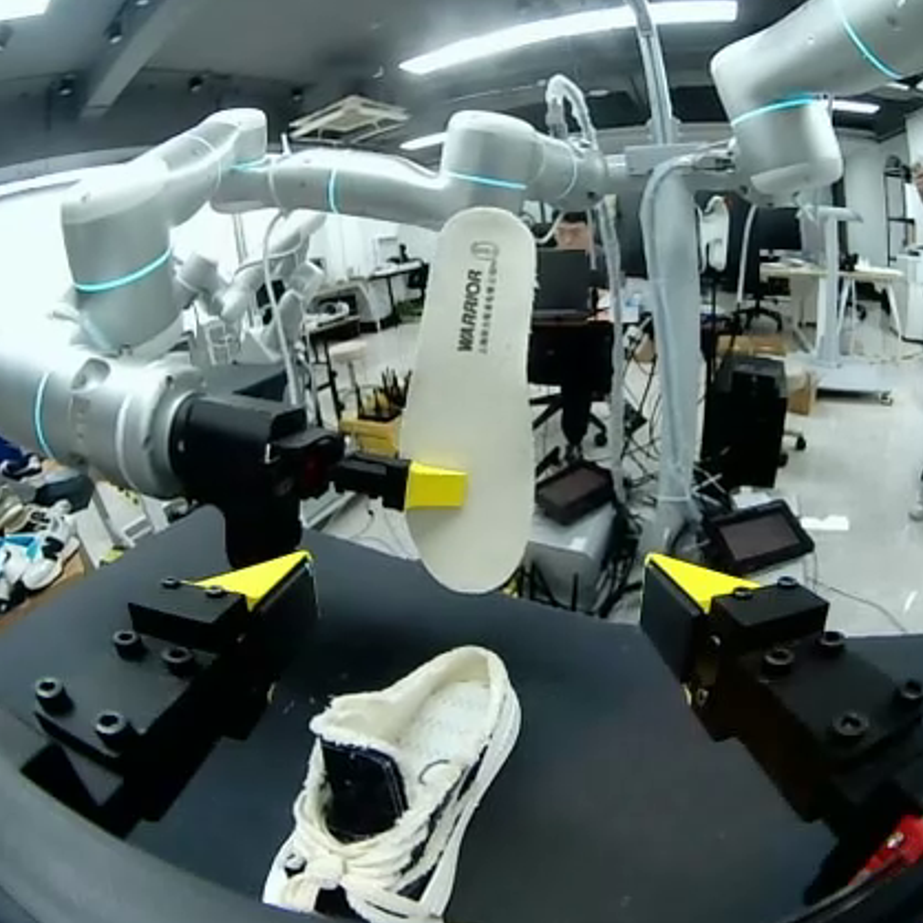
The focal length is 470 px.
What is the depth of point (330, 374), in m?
2.503
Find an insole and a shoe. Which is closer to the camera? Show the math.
Insole: pixel (469, 414), depth ~ 28.5 cm
Shoe: pixel (380, 771), depth ~ 16.0 cm
Compare the depths: 16.0 < 28.5
Closer to the camera: shoe
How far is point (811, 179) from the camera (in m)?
0.369
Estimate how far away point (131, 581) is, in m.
0.441
